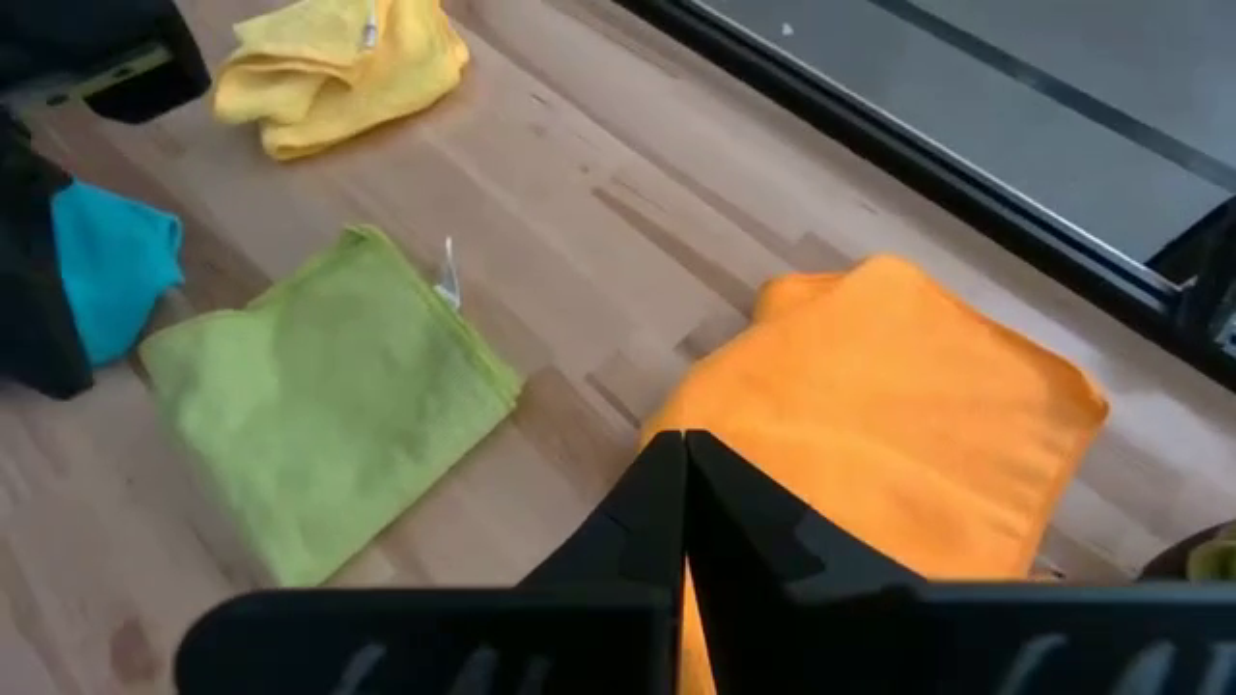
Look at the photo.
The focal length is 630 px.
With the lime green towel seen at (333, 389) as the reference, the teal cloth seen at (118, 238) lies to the left in the picture.
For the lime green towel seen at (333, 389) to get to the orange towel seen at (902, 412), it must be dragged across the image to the right.
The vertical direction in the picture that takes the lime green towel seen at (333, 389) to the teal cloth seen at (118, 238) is up.
